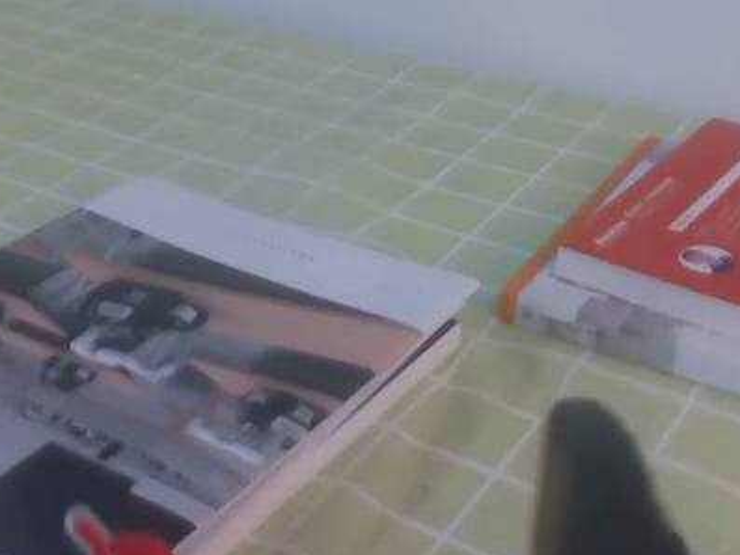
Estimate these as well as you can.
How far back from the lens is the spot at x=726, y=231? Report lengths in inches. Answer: Roughly 20.7 in from the viewpoint.
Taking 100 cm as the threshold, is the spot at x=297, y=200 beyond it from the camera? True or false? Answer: False.
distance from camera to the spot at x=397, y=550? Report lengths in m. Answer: It's about 0.403 m away.
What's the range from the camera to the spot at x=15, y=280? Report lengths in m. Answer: Roughly 0.513 m.
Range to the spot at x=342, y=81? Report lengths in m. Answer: Its depth is about 0.772 m.
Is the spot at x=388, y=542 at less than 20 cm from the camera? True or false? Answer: False.
